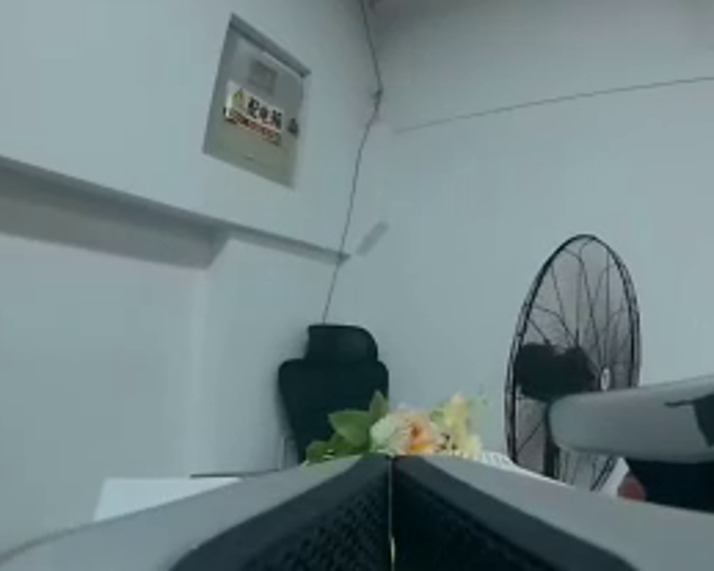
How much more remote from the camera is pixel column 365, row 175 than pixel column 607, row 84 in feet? 1.8 feet
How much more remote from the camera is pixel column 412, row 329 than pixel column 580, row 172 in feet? 1.1 feet
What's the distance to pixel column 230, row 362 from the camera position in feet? 4.8 feet
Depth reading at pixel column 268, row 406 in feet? 5.3 feet
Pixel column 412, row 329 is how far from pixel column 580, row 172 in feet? 3.2 feet
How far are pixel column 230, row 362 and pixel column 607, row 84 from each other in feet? 6.1 feet
